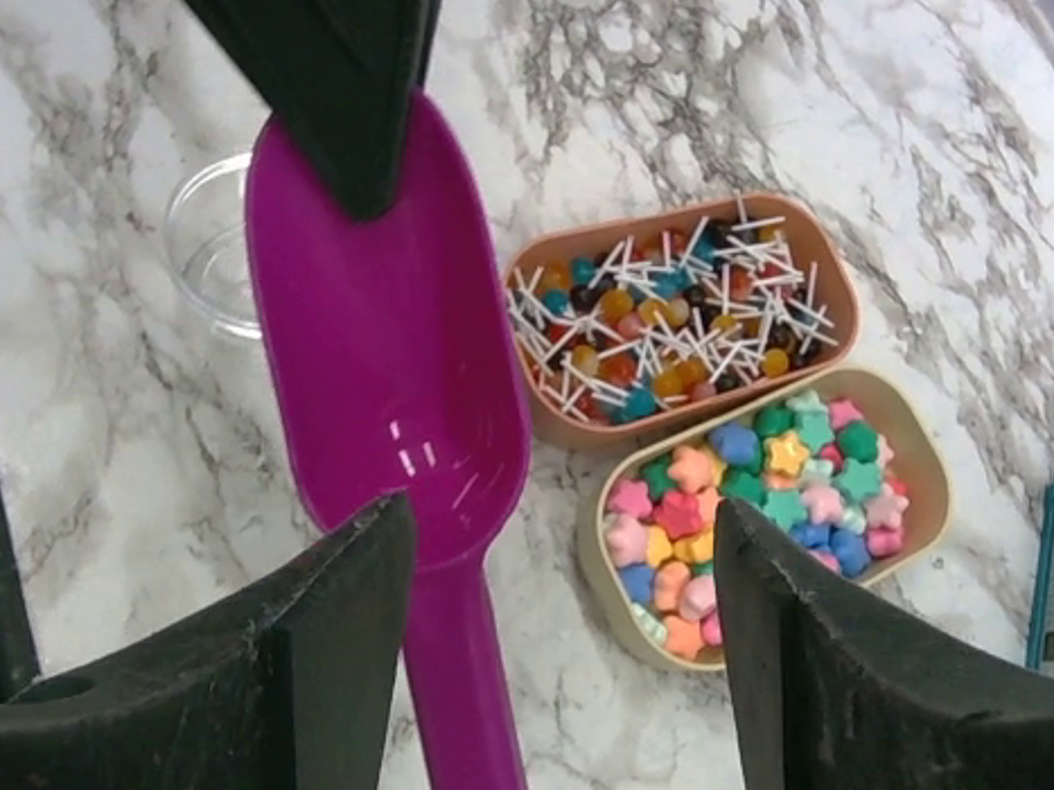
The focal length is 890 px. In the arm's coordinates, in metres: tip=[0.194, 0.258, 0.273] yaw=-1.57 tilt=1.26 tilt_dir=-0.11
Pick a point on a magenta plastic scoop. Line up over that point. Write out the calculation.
Magenta plastic scoop: at (384, 317)
Spot straight below the gripper: (477, 587)
Gap right in the image ≈ -0.027 m
Gap up in the image ≈ 0.068 m
Image right, in the arm's axes = (cos(yaw), sin(yaw)) = (cos(-1.57), sin(-1.57)) = (0.001, -1.000)
Image up, in the arm's axes = (-sin(yaw), cos(yaw)) = (1.000, 0.001)
Move = gap right × image right + gap up × image up = -0.027 × (0.001, -1.000) + 0.068 × (1.000, 0.001) = (0.068, 0.027) m
New position = tip + move = (0.194, 0.258) + (0.068, 0.027) = (0.262, 0.285) m
Distance to move = √(0.068² + 0.027²) = 0.073 m
Lined up already (within 0.02 m)? 0.073 ≥ 0.02, so no
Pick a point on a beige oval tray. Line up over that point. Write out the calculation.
Beige oval tray: at (870, 391)
Spot straight below the gripper: (477, 587)
Gap right in the image ≈ 0.233 m
Gap up in the image ≈ 0.137 m
Image right, in the arm's axes = (cos(yaw), sin(yaw)) = (cos(-1.57), sin(-1.57)) = (0.001, -1.000)
Image up, in the arm's axes = (-sin(yaw), cos(yaw)) = (1.000, 0.001)
Move = gap right × image right + gap up × image up = 0.233 × (0.001, -1.000) + 0.137 × (1.000, 0.001) = (0.137, -0.233) m
New position = tip + move = (0.194, 0.258) + (0.137, -0.233) = (0.331, 0.025) m
Distance to move = √(0.137² + (-0.233)²) = 0.270 m
Lined up already (within 0.02 m)? 0.270 ≥ 0.02, so no
